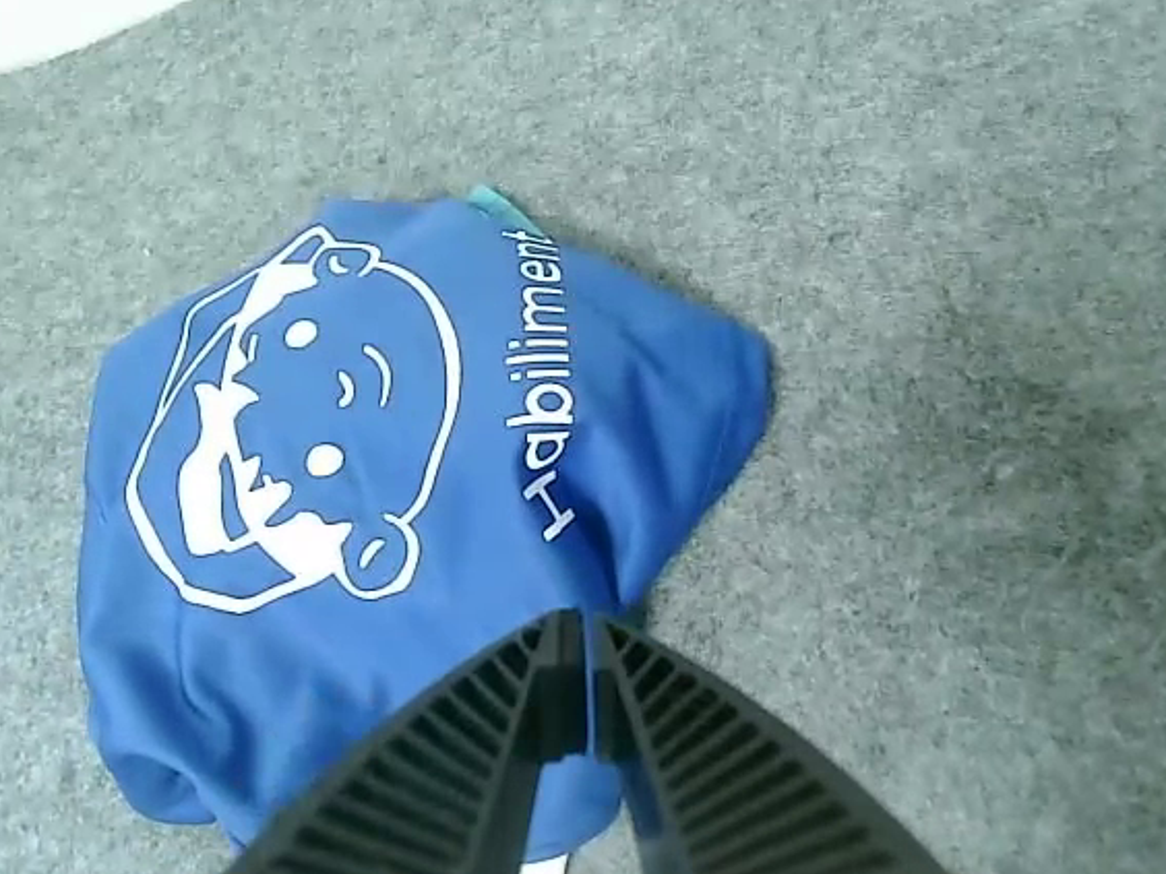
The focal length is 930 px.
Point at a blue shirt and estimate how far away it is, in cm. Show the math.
Pixel: (397, 498)
Edges: (81, 649), (664, 291)
Span in the image = √((664 − 81)² + (649 − 291)²) = 684 px
True span ≈ 22.4 cm
Depth = focal length × true span ÷ span in the image = 930 × 22.4 ÷ 684 = 30.5 cm
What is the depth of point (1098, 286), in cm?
30.7
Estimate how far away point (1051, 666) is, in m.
0.28
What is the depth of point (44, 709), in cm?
37.9
